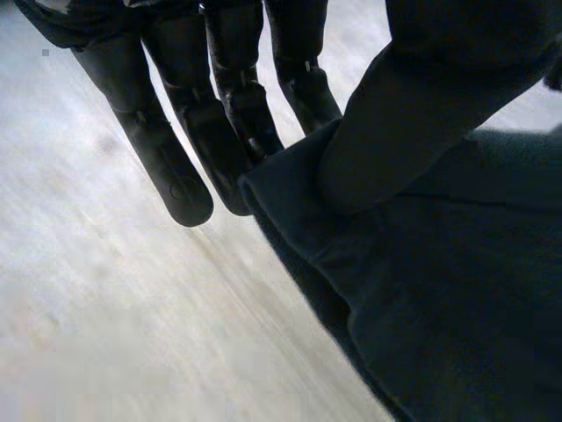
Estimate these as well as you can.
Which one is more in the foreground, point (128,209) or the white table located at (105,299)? white table located at (105,299)
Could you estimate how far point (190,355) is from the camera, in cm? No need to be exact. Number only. 54
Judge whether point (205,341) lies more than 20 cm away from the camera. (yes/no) Yes.
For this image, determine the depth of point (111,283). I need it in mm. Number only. 606
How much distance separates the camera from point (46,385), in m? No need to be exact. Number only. 0.52
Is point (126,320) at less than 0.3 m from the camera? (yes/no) No.
